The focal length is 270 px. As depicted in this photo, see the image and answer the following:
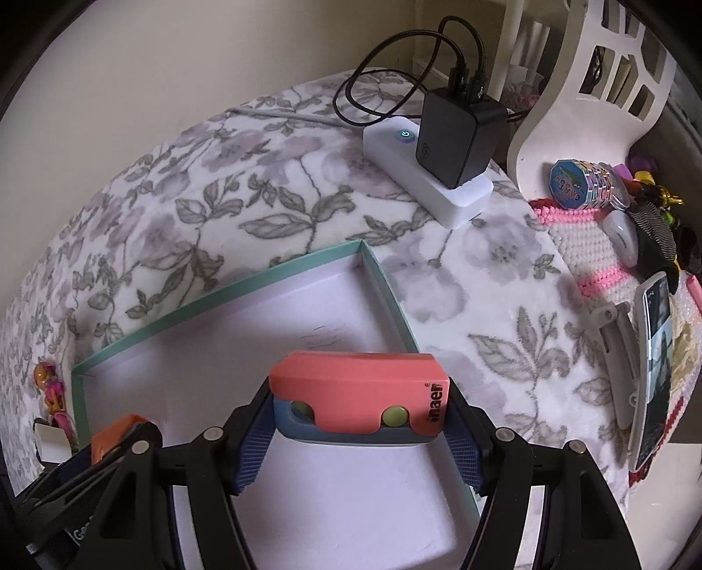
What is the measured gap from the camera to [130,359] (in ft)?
0.555

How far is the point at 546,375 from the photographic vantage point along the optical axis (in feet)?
0.509

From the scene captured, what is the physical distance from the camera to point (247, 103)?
11.05 inches

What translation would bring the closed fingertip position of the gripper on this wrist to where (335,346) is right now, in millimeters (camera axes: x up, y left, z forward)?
(13, 14, 39)

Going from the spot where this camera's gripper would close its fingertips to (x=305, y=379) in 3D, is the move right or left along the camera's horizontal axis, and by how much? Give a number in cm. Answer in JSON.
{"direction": "left", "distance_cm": 2.0}

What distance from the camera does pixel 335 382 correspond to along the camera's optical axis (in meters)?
0.095

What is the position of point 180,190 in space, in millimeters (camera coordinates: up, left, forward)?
(128, 192, 228)

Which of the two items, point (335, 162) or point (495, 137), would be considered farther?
point (335, 162)

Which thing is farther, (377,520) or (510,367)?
(510,367)

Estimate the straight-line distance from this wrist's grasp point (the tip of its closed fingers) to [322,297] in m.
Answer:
0.070

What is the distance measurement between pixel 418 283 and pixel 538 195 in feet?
0.607

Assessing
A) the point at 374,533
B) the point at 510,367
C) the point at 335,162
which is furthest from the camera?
the point at 335,162

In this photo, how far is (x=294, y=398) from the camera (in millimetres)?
97

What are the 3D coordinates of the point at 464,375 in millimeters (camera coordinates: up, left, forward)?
(-43, -69, 160)

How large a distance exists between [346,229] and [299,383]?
5.31 inches

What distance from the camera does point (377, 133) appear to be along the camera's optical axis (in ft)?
0.645

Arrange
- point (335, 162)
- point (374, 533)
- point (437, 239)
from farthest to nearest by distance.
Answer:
1. point (335, 162)
2. point (437, 239)
3. point (374, 533)

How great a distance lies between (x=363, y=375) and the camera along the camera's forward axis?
0.314ft

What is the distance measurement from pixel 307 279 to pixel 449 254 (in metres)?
0.103

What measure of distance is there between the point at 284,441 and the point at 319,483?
0.034m

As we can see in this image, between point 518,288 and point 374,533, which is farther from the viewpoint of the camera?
point 518,288

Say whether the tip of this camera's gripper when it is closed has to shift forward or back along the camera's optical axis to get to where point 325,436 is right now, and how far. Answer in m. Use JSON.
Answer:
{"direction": "back", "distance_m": 0.032}

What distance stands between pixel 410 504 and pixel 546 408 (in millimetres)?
115

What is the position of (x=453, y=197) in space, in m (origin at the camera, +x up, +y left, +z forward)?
(0.079, -0.069, 0.172)

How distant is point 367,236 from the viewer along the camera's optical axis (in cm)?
19.6

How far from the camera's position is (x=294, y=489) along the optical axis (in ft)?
0.457

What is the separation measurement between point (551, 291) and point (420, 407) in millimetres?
163
